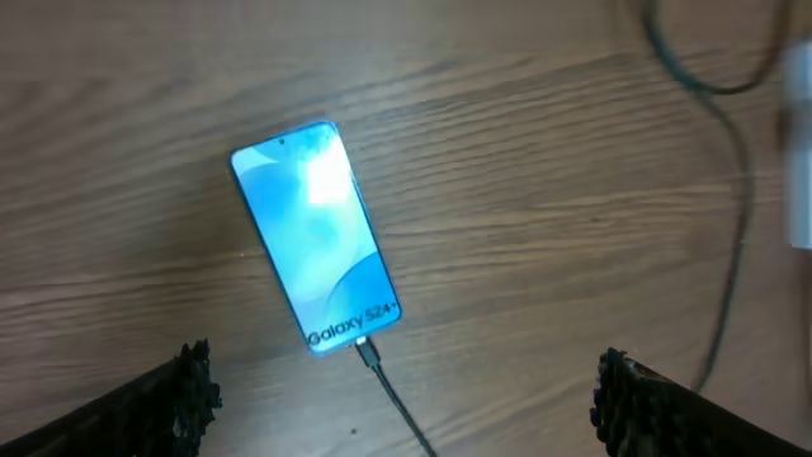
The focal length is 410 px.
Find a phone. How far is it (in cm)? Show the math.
Pixel: (292, 170)
Opposite edges: (280, 135), (354, 340)
Size in pixels = sqrt((354 - 280)^2 + (340 - 135)^2) = 218 px
Real size: about 15.6 cm
Depth = focal length * real size / size in pixels = 410 * 15.6 / 218 = 29.3 cm
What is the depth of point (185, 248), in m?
0.276
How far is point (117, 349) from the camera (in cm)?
27.2
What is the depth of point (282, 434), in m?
0.308
